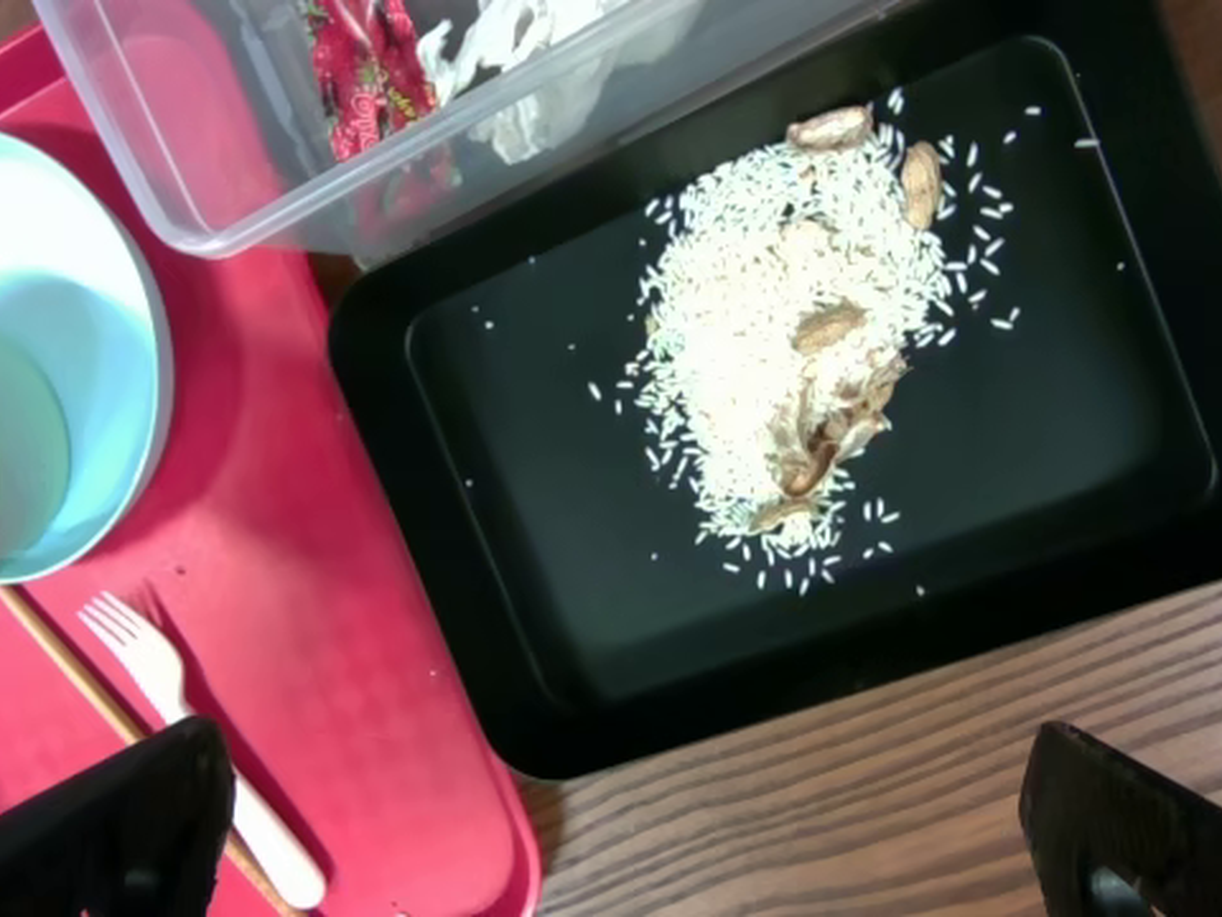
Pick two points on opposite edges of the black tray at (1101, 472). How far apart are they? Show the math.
Real size ≈ 19.1 cm
Edge pixels: (713, 103), (926, 668)
Apparent size = √((926 - 713)² + (668 - 103)²) = 604 px
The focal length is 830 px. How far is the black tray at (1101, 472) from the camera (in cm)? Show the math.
Distance from the camera = focal length × real size / apparent size = 830 × 19.1 / 604 = 26.2 cm
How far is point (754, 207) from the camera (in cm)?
28.4
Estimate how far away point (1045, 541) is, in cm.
27.9
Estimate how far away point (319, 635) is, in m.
0.34
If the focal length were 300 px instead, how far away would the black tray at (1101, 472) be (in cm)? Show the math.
Distance from the camera = focal length × real size / apparent size = 300 × 19.1 / 604 = 9.5 cm
